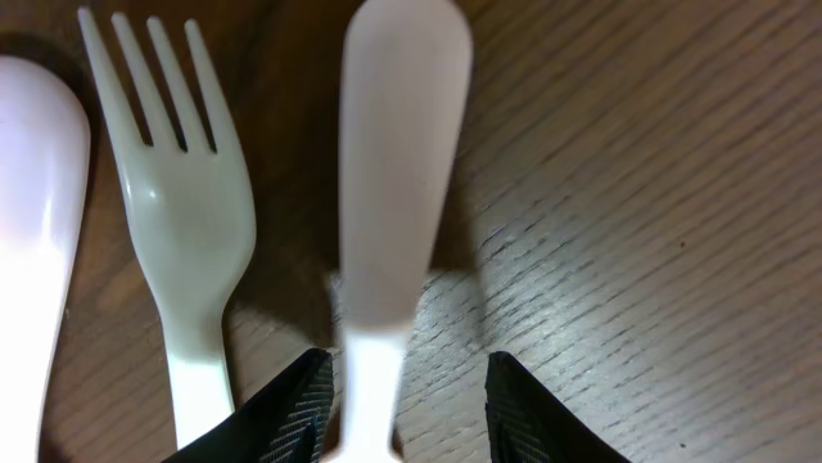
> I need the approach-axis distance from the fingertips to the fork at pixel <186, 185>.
9 millimetres
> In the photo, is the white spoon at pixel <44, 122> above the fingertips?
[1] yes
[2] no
[1] yes
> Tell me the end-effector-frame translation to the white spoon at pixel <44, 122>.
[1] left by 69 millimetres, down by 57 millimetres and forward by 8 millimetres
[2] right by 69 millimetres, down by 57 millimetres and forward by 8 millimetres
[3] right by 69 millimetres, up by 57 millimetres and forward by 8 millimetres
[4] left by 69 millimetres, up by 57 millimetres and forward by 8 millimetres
[4] left by 69 millimetres, up by 57 millimetres and forward by 8 millimetres
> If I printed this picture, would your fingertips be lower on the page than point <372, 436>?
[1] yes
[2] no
[2] no
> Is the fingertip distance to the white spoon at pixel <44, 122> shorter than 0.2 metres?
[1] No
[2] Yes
[2] Yes
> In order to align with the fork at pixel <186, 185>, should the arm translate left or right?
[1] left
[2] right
[1] left
